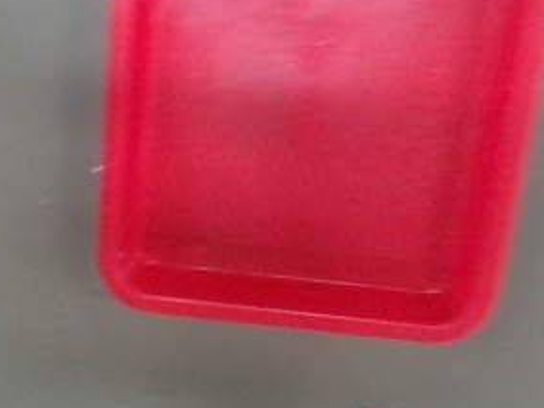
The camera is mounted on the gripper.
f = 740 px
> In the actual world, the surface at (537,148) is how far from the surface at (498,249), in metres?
0.072 m
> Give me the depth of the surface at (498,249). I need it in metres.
0.496 m
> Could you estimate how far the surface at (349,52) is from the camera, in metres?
0.478 m
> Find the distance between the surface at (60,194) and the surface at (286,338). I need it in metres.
0.190 m
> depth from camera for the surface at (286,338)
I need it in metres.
0.542 m
